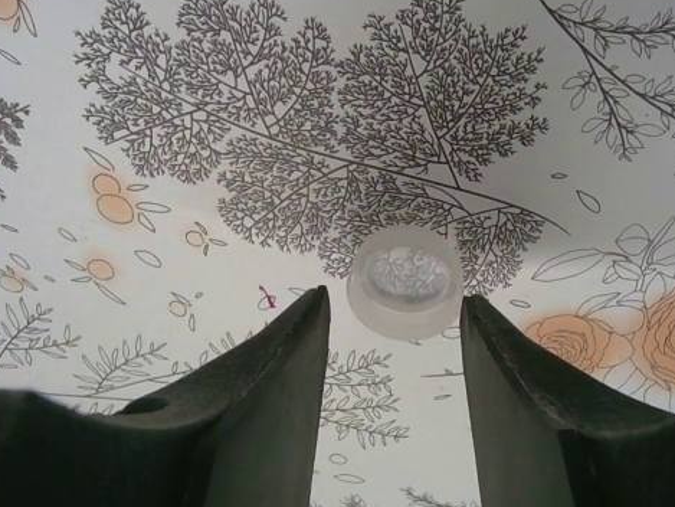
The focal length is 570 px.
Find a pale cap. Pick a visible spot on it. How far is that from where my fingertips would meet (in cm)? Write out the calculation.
Where the fingertips would meet: pixel (393, 304), depth ≈ 14.9 cm
Pale cap: pixel (406, 280), depth ≈ 16.9 cm
Ahead = object depth - fingertip depth = 16.9 - 14.9 = 2.0 cm
Right of the fingertips ≈ 0.4 cm
Down from the fingertips ≈ -0.5 cm
Straight-line distance = √(ahead² + right² + down²) = √(2.0² + 0.4² + (-0.5)²) = 2.1 cm
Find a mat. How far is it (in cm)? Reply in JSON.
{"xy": [153, 32], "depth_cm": 14.0}
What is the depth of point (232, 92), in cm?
14.6
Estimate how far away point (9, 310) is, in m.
0.19
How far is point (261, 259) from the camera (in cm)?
17.0
